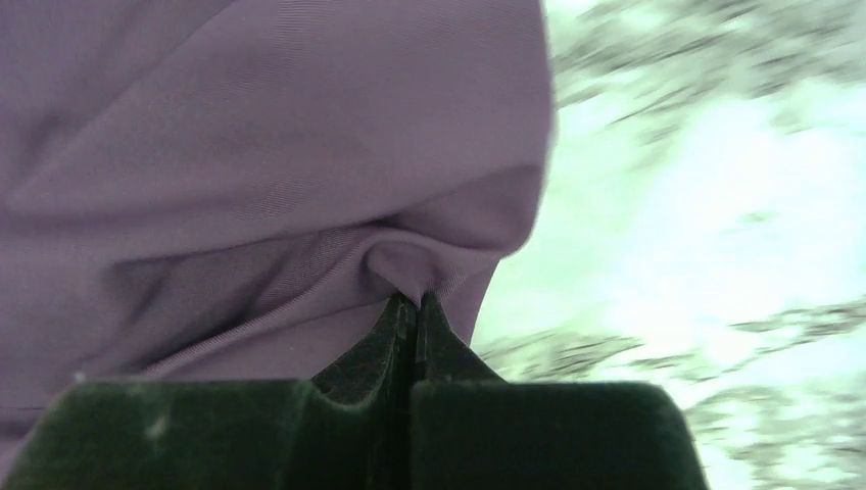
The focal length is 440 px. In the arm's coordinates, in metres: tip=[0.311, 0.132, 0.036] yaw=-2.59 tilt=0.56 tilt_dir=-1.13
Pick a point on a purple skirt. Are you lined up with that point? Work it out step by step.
Purple skirt: pixel (255, 153)
Where the gripper would land: (418, 288)
Gap right in the image ≈ -0.053 m
Gap up in the image ≈ 0.049 m
Image right, in the arm's axes = (cos(yaw), sin(yaw)) = (cos(-2.59), sin(-2.59)) = (-0.852, -0.524)
Image up, in the arm's axes = (-sin(yaw), cos(yaw)) = (0.524, -0.852)
Move = gap right * image right + gap up * image up = -0.053 * (-0.852, -0.524) + 0.049 * (0.524, -0.852) = (0.071, -0.014) m
Target = tip + move = (0.311, 0.132) + (0.071, -0.014) = (0.382, 0.118) m
Length of the move = sqrt(0.071^2 + (-0.014)^2) = 0.072 m
Lined up (within 0.02 m)? 0.072 >= 0.02, so no
